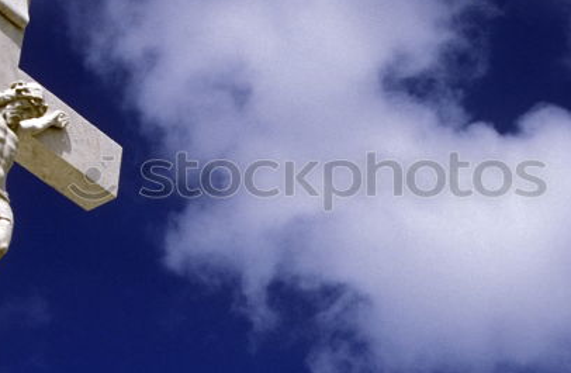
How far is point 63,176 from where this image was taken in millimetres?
8721

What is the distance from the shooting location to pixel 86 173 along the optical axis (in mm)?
8812

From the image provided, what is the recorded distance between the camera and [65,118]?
8688mm

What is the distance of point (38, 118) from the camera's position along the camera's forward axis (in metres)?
8.32
